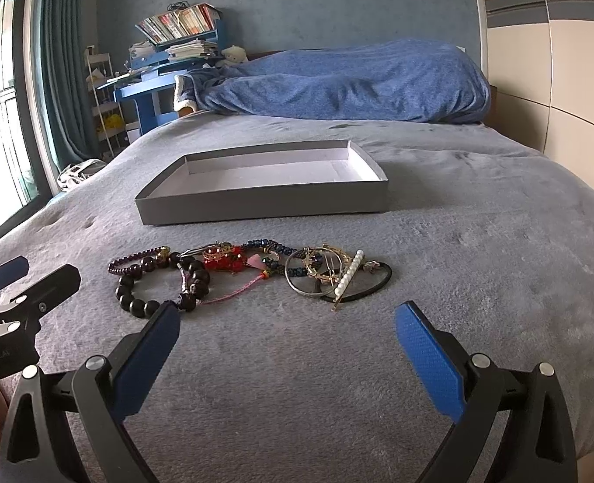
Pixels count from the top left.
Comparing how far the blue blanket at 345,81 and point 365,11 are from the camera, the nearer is the blue blanket at 345,81.
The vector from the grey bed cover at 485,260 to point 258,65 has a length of 144.2 cm.
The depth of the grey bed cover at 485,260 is 20.7 cm.
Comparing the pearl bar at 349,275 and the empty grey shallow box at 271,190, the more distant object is the empty grey shallow box.
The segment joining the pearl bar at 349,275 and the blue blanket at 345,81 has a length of 103.8 cm.
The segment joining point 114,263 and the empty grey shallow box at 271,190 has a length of 18.2 cm.
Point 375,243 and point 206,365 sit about 17.8 cm from each other.
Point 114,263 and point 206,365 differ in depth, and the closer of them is point 206,365.
